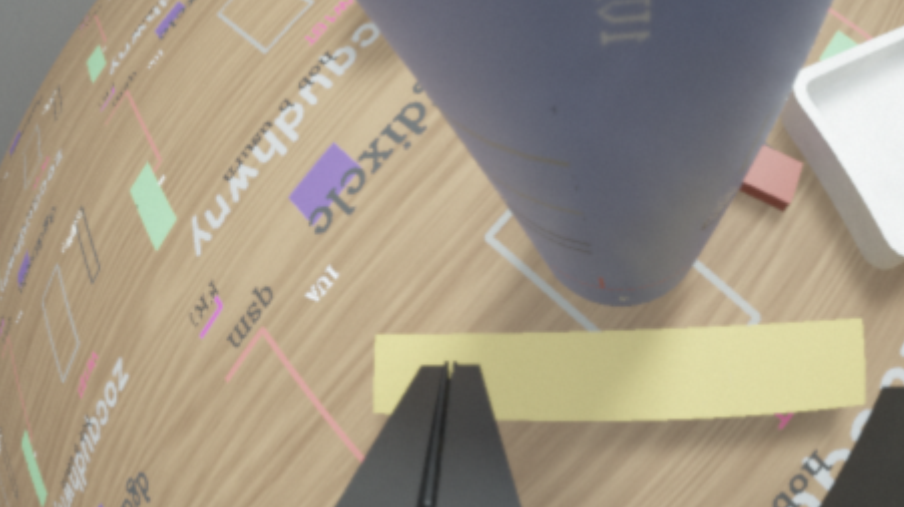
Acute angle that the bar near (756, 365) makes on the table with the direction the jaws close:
3 deg
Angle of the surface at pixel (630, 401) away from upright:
90 deg
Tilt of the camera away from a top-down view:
25 deg
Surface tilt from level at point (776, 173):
0 deg
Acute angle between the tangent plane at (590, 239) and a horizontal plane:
90 deg
